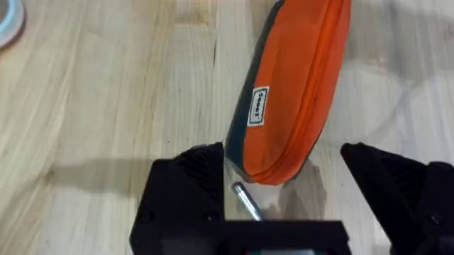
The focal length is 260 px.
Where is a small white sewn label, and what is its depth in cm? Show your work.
Location: (256, 120)
Endpoints: (255, 125), (260, 87)
Span in the image = sqrt((260 - 255)^2 + (125 - 87)^2) = 38 px
True span: about 3.7 cm
Depth = focal length * true span / span in the image = 260 * 3.7 / 38 = 25.3 cm
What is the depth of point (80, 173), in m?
0.231
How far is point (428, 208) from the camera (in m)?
0.108
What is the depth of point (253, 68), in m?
0.286
